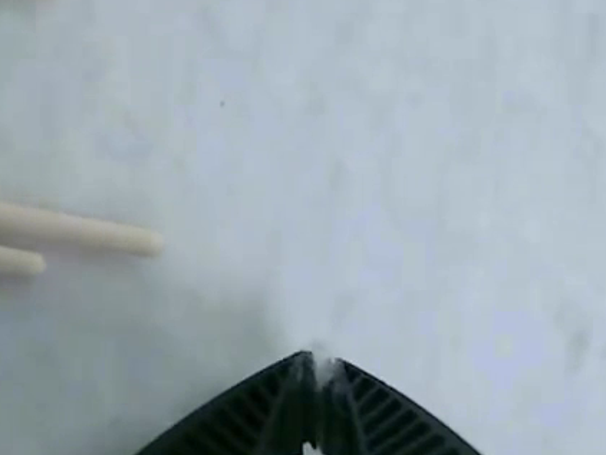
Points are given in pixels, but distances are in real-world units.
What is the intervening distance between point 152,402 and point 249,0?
0.095 metres

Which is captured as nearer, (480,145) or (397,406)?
(397,406)

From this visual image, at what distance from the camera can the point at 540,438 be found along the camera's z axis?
0.527 feet

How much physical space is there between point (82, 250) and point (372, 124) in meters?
0.074

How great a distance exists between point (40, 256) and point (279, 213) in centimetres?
5.2

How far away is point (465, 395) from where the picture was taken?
15.8 centimetres

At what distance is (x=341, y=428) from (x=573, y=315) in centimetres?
8.4

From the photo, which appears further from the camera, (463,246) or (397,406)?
(463,246)

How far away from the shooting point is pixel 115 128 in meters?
0.147

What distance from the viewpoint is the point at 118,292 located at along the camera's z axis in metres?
0.143

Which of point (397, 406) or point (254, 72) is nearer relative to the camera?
point (397, 406)

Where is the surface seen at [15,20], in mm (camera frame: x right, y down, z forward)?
(-61, -44, 145)

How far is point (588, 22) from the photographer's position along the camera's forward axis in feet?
0.581

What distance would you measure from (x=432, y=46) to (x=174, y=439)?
0.115m

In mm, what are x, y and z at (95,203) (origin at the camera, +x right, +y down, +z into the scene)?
(-45, -5, 145)

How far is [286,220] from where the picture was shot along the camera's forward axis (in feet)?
0.503

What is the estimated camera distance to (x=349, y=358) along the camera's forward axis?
0.153 meters

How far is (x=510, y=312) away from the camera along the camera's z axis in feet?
0.535

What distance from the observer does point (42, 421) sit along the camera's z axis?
0.137m

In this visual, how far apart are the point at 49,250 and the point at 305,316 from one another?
0.057 meters

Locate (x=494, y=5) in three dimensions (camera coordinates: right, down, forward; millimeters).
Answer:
(51, -59, 172)
